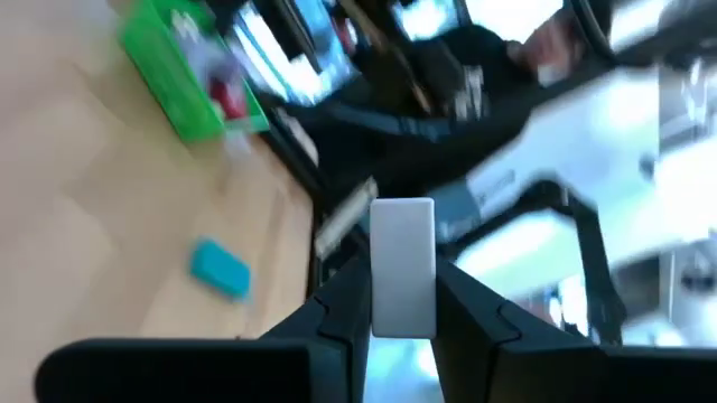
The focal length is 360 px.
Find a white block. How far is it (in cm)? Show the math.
Pixel: (402, 266)
Edge pixels: (401, 199), (404, 337)
Size in pixels = √((404 - 401)² + (337 - 199)²) = 138 px
Actual size ≈ 3.4 cm
Distance from the camera = focal length × actual size / size in pixels = 360 × 3.4 / 138 = 8.9 cm
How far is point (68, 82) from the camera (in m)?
0.289
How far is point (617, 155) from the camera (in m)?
2.501
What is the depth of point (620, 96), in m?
2.385
